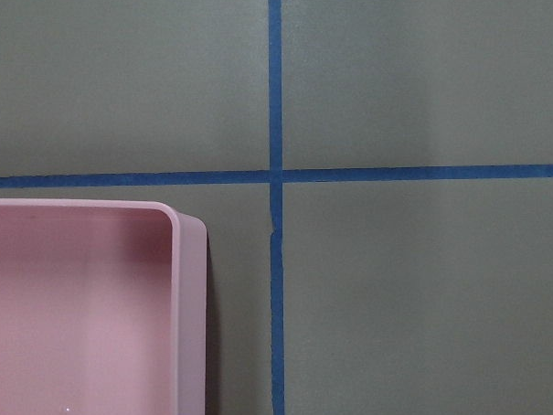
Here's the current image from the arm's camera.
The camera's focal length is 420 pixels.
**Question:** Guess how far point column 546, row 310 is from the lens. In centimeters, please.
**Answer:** ~32.4 cm

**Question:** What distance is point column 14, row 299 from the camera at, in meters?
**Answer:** ~0.349 m

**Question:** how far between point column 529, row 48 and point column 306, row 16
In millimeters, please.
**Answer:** ~177 mm

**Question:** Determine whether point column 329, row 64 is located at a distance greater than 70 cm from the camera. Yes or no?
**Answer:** No

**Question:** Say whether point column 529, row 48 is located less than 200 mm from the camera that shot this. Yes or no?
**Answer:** No

